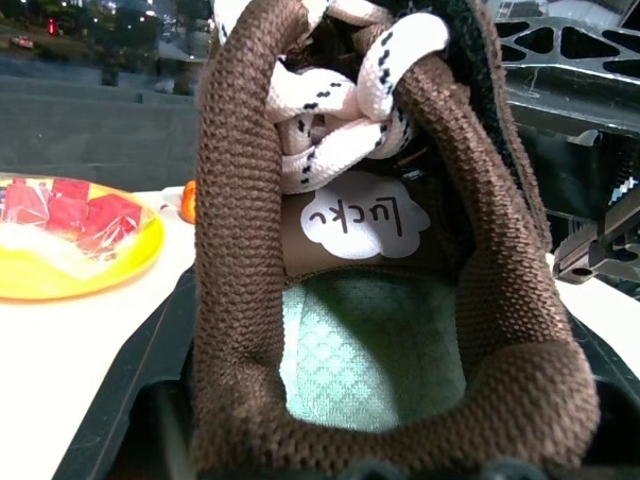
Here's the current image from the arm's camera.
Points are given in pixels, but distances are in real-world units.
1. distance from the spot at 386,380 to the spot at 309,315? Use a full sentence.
Taking depth into account, the spot at 386,380 and the spot at 309,315 are 2 centimetres apart.
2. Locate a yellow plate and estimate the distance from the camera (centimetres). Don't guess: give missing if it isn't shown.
50,240, 35 centimetres
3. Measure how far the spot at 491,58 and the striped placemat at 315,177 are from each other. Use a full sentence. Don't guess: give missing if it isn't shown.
missing
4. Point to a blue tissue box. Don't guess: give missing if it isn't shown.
missing
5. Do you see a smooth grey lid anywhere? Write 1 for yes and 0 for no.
0
